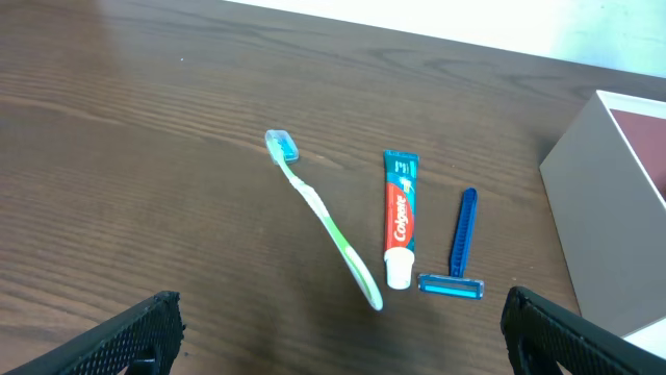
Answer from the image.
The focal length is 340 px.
Q: Would the toothbrush near [281, 145] survive a crop that discards everything to the left of the gripper?
A: no
Q: If the gripper moves left in the camera's view, relative to the blue plastic razor near [452, 285] is it heading toward it or away from it?
A: away from it
Q: For someone standing behind the camera and looking the same way, is the blue plastic razor near [452, 285] to their left or right?
A: right
Q: A tray lid slides in from the camera's right side. Which is hidden last: the toothpaste tube near [401, 161] or the toothbrush near [281, 145]?
A: the toothbrush
